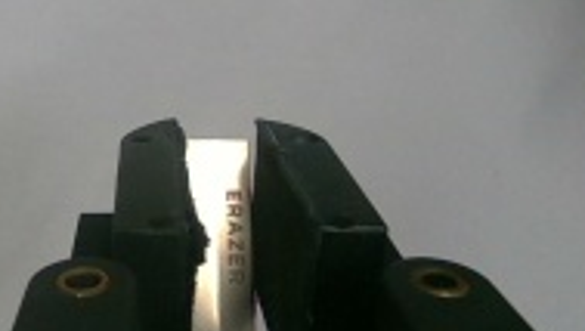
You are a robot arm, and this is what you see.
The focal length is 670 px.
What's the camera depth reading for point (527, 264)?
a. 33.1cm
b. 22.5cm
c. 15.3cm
b.
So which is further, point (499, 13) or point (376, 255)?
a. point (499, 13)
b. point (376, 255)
a.
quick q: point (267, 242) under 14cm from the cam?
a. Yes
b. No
a.
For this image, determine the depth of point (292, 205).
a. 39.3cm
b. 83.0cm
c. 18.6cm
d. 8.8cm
d.
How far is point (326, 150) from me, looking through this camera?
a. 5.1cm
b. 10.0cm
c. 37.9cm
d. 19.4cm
b.
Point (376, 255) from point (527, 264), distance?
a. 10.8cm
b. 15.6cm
b.
